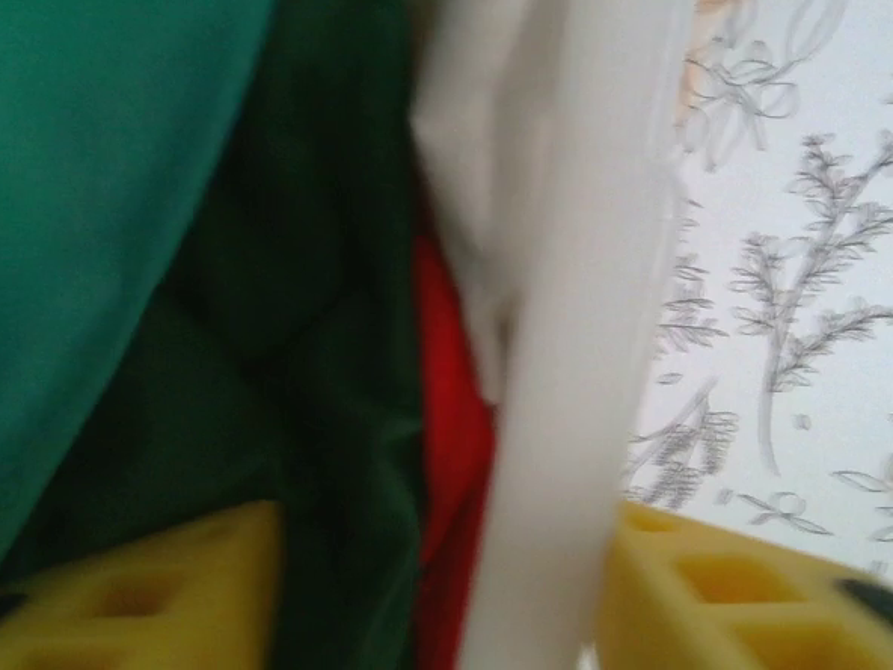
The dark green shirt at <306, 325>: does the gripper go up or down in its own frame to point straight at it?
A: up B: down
A
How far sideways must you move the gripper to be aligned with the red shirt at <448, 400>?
right by 0.3 cm
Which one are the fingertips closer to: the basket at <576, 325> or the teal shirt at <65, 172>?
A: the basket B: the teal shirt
A
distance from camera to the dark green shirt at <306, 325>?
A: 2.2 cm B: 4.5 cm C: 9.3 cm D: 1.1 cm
C
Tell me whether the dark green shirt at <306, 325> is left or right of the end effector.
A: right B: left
B
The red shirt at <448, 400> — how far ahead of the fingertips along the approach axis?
0.6 cm
